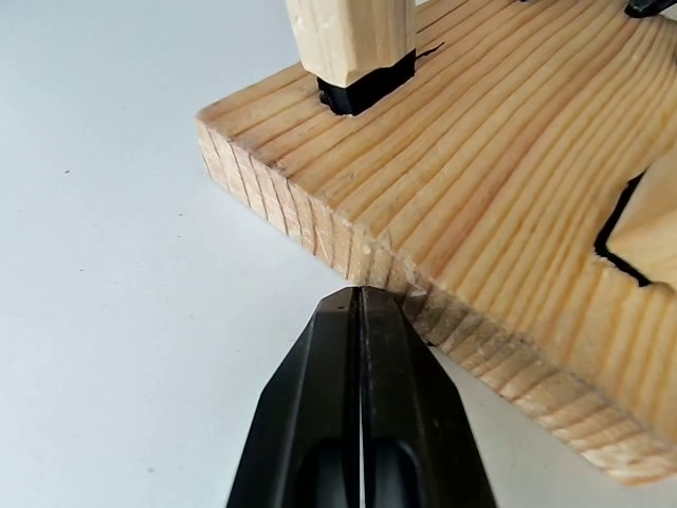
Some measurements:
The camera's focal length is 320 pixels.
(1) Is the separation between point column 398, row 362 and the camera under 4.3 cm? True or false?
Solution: False.
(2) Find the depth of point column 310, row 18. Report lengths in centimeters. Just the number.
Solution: 9.6
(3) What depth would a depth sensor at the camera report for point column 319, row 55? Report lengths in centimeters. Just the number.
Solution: 10.0
